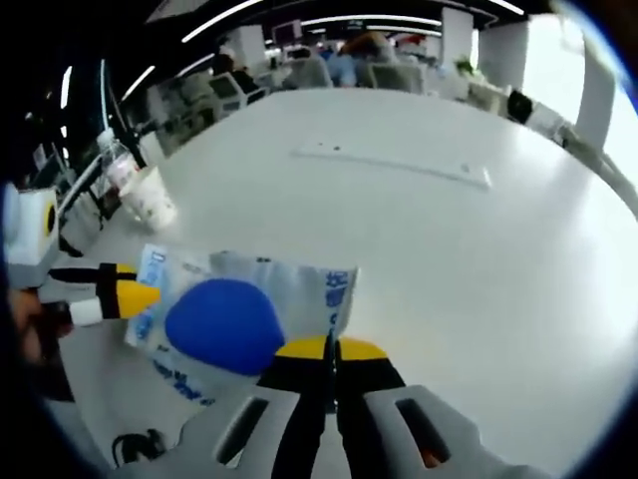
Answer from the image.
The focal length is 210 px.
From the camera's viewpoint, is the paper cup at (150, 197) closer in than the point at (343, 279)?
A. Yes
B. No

B

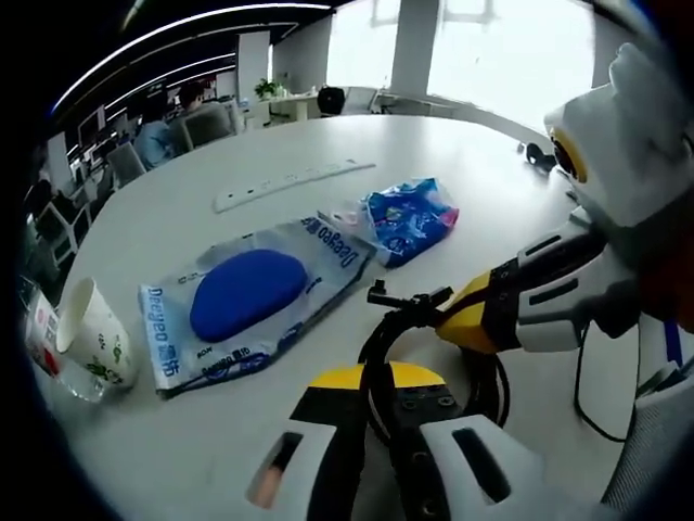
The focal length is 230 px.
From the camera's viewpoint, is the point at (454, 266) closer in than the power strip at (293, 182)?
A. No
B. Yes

B

